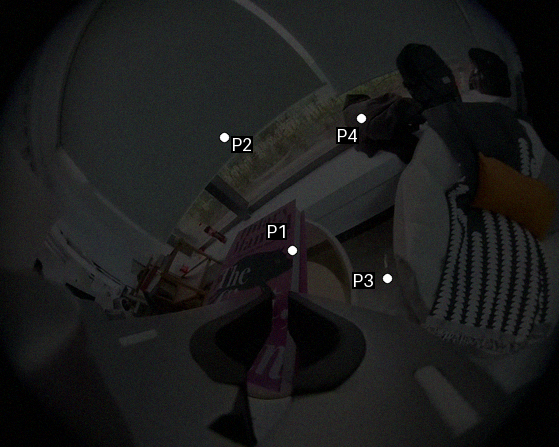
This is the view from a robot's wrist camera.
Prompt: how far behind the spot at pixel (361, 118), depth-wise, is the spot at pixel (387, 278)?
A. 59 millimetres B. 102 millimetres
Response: B

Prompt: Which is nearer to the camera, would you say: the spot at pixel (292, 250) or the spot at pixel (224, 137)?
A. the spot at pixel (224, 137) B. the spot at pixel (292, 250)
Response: B

